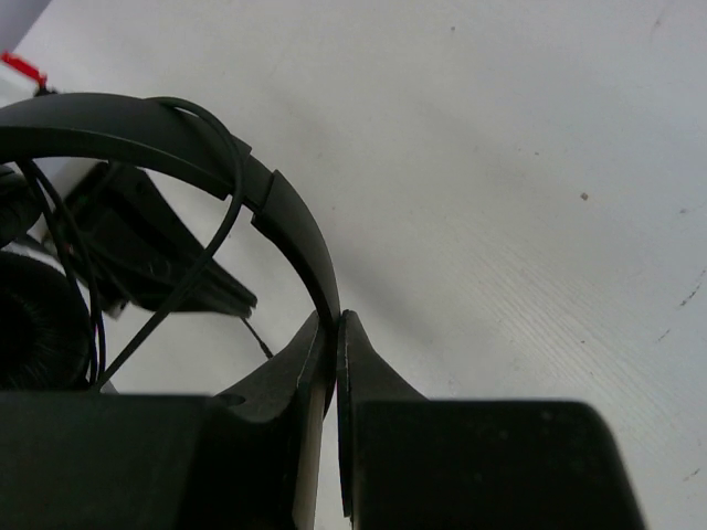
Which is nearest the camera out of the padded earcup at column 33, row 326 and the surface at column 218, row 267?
the padded earcup at column 33, row 326
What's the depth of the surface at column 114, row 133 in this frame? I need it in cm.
~9 cm
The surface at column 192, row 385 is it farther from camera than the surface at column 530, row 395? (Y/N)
Y
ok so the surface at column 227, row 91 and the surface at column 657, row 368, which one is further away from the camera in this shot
the surface at column 227, row 91
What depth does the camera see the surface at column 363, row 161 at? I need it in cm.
~44 cm
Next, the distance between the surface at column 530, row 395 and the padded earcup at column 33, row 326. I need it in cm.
~35 cm
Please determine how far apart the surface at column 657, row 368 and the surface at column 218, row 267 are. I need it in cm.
~35 cm
